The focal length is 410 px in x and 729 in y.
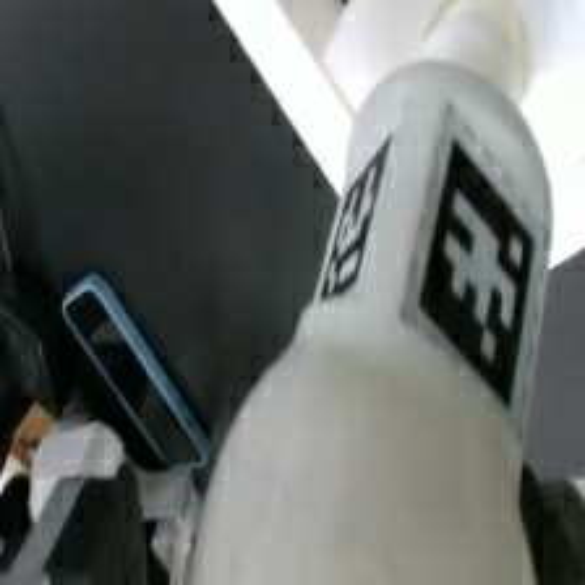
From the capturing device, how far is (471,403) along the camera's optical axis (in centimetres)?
7.7

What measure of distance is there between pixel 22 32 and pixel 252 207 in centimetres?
15.7

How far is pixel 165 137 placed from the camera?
25.0cm

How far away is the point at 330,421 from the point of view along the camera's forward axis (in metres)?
0.070

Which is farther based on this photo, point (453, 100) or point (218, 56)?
point (218, 56)

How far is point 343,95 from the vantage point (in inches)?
6.39

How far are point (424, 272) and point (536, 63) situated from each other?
10.3 cm

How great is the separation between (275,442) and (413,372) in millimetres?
26

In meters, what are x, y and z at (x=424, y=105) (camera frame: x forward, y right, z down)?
(0.093, 0.029, -0.023)

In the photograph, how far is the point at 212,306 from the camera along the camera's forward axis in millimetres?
313

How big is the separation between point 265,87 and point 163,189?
100mm

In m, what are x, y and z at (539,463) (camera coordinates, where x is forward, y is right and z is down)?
(0.256, 0.150, 0.061)

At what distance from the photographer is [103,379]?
432mm

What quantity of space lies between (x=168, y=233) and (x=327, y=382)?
242 millimetres

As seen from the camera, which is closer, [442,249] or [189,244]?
[442,249]

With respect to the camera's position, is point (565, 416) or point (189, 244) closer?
point (565, 416)

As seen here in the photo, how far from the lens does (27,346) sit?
0.406 m

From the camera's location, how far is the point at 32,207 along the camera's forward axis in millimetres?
348

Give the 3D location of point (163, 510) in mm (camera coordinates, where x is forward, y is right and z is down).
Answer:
(442, -143, 134)

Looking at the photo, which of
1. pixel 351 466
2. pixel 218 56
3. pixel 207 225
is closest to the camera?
pixel 351 466

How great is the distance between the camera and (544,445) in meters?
0.247

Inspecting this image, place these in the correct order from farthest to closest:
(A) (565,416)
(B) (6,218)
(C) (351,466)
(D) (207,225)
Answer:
(B) (6,218) > (D) (207,225) > (A) (565,416) > (C) (351,466)

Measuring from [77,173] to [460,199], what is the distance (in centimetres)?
29.3
